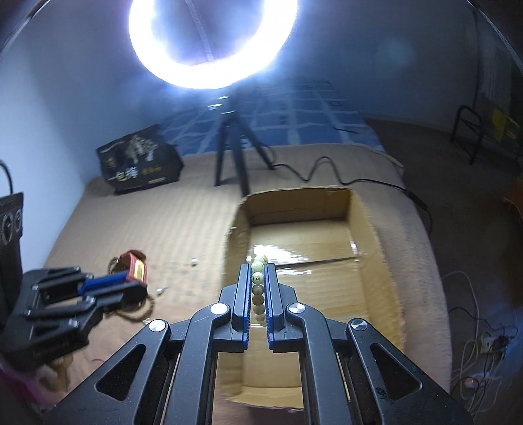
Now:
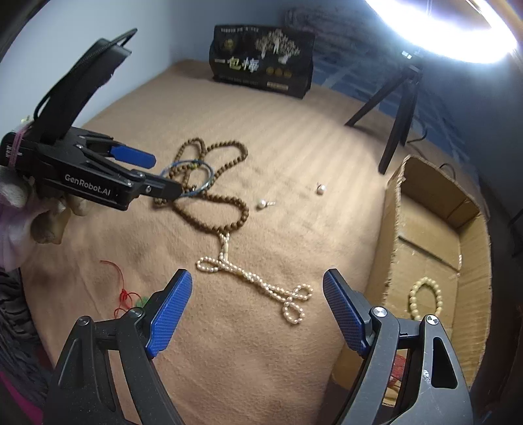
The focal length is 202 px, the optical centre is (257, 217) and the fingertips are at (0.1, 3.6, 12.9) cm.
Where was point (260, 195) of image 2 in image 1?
[158, 284]
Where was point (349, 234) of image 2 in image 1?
[220, 286]
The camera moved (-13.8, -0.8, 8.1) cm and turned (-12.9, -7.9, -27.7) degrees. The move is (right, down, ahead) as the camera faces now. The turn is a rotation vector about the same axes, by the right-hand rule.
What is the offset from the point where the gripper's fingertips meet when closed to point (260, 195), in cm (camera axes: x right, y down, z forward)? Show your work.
Same point in image 1: (158, 284)
Lens distortion: too large to triangulate
Depth ≈ 22.9 cm
Right of the camera = (x - centre x) × depth / focal length = (260 - 257) × 22.9 / 202 = 0.3 cm
Down from the camera = (y - centre y) × depth / focal length = (195 - 217) × 22.9 / 202 = -2.5 cm
From the fingertips = (right, down, depth) - fingertips = (0.3, -2.5, 22.9) - (0.1, 3.6, 12.9) = (0.2, -6.1, 10.0) cm
Is that point where the fingertips would close? no
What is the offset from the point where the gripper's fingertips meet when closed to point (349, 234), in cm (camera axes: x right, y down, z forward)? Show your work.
Same point in image 1: (220, 286)
Lens distortion: too large to triangulate
Depth ≈ 20.2 cm
Right of the camera ≈ 10.0 cm
Down from the camera ≈ 1.8 cm
From the fingertips = (right, down, depth) - fingertips = (10.0, 1.8, 20.2) - (0.1, 3.6, 12.9) = (9.9, -1.8, 7.3) cm
Is that point where the fingertips would close? no
